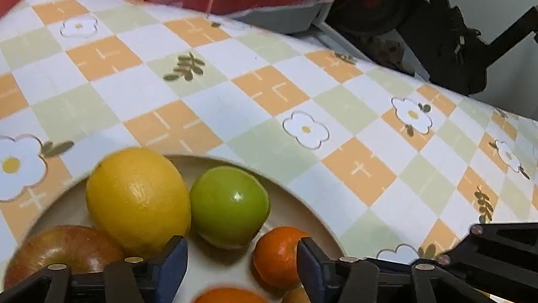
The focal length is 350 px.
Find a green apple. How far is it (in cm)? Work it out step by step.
Pixel: (230, 205)
Endpoints: (192, 185), (260, 227)
Apparent span = √((260 − 192)² + (227 − 185)²) = 80 px
Physical span ≈ 4.4 cm
Distance from the camera = focal length × physical span / apparent span = 350 × 4.4 / 80 = 19.3 cm
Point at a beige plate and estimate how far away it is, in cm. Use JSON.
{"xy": [212, 266], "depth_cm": 20.1}
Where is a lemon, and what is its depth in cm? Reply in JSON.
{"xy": [136, 192], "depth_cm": 16.2}
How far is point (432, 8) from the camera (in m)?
1.03
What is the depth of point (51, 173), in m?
0.21
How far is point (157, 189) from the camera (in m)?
0.17
